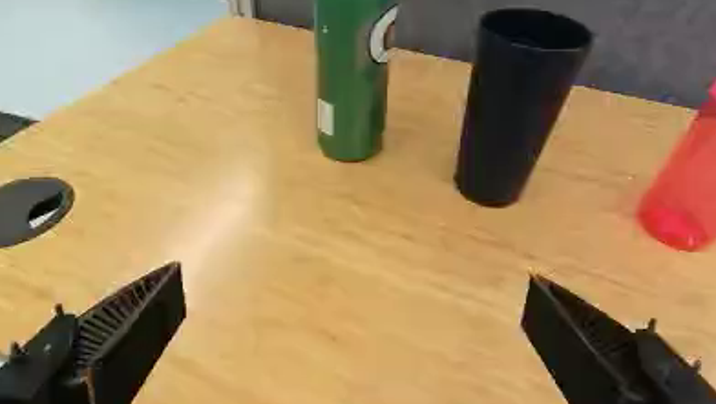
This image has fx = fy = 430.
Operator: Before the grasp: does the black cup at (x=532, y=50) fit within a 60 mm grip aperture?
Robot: No.
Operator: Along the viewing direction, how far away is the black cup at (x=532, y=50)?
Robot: That's 321 mm.
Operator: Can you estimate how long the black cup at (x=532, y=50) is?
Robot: About 179 mm, I think.
